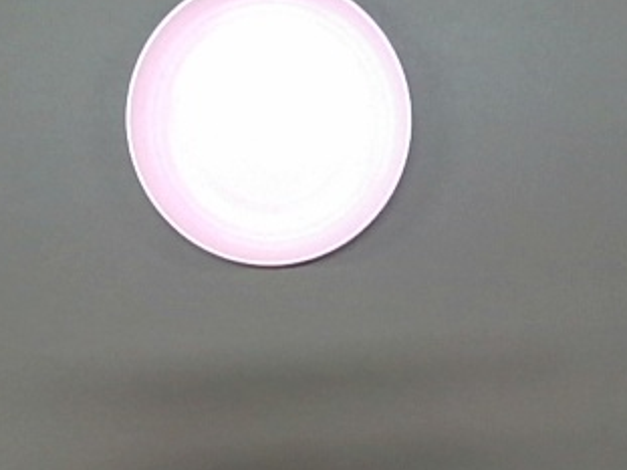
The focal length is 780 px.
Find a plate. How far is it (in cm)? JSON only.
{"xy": [269, 95], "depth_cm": 55.8}
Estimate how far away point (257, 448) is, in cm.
60.7
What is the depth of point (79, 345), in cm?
59.7
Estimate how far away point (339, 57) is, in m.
0.550
